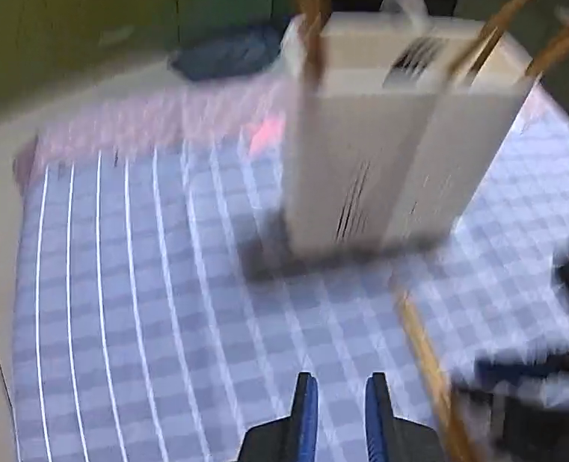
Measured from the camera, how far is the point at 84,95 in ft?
5.36

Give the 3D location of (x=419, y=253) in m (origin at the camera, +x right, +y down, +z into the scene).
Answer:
(0.106, 0.017, 0.352)

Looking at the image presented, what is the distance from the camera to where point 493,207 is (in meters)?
0.39

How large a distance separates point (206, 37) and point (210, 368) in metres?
1.76

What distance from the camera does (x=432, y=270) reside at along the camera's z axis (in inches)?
13.46

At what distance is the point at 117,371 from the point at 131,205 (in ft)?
0.47

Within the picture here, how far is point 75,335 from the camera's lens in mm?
299

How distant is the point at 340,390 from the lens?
0.28 meters

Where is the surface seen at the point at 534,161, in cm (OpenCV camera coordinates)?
(25.9, -7.8, 43.0)

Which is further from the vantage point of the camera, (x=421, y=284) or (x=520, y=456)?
(x=421, y=284)

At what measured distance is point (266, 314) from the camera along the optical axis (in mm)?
315

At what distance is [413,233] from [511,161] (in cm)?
16.9

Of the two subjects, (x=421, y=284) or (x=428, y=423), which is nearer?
(x=428, y=423)

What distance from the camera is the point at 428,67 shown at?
10.50 inches

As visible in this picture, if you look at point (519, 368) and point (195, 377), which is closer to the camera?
point (519, 368)

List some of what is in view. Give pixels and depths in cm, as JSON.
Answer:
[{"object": "white utensil holder", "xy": [389, 138], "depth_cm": 25.3}]

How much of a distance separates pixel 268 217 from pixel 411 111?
162 mm

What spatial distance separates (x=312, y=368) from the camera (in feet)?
0.96
